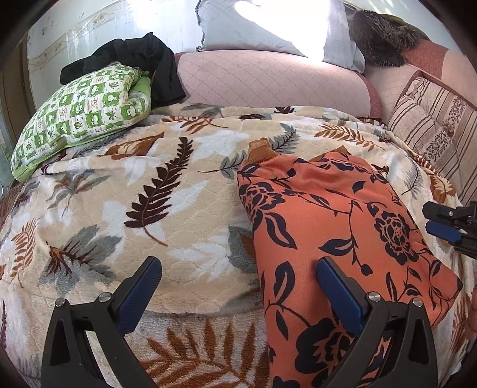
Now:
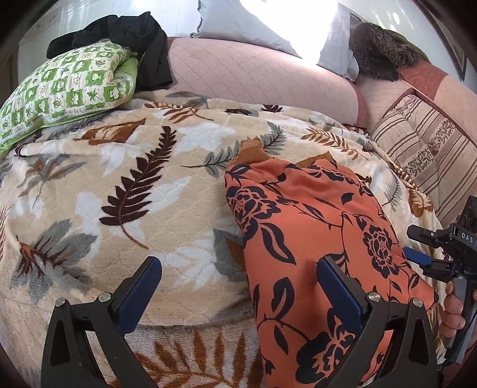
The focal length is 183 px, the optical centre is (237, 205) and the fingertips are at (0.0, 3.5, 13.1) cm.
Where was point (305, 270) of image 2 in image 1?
[308, 254]
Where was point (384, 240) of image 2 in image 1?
[399, 226]
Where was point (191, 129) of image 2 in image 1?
[207, 138]
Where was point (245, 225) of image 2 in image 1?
[253, 218]
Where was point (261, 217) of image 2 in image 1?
[266, 208]
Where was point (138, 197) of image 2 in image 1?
[159, 202]
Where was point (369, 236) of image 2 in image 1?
[382, 222]
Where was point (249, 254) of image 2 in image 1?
[257, 244]
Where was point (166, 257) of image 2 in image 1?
[183, 252]
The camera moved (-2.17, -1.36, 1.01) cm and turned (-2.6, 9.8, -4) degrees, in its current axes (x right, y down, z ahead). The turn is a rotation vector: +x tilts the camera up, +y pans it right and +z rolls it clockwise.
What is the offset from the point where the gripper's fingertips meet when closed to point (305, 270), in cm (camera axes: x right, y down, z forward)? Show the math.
Match in image 1: (308, 254)
Lens distortion: small
Without the rotation = (308, 254) rotated by (2.6, -9.8, 4) degrees = (270, 247)
Shift in x = 270 − 305 = -35 px
Pixels from centre = 270 − 237 = 33 px
Depth = (focal length × move right − pixels from centre × move ahead) ÷ shift = (183 × (-2.17) − 33 × 1.01) ÷ (-35) = (-397.11 − 33.33) ÷ (-35) = -430.44 ÷ (-35) = 12.3 cm
Right of the camera ≈ 5.0 cm
Down from the camera ≈ 4.8 cm
From the fingertips = (right, down, depth) − fingertips = (5.0, 4.8, 12.3) − (0.0, 3.5, 13.1) = (5.0, 1.3, -0.8) cm
Between the fingers? no
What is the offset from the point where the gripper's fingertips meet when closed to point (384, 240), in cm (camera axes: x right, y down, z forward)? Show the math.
Match in image 1: (399, 226)
Lens distortion: too large to triangulate
Depth by eye ≈ 16.0 cm
Right of the camera ≈ 17.1 cm
Down from the camera ≈ 4.1 cm
From the fingertips = (right, down, depth) − fingertips = (17.1, 4.1, 16.0) − (0.0, 3.5, 13.1) = (17.1, 0.6, 2.9) cm
Between the fingers? no
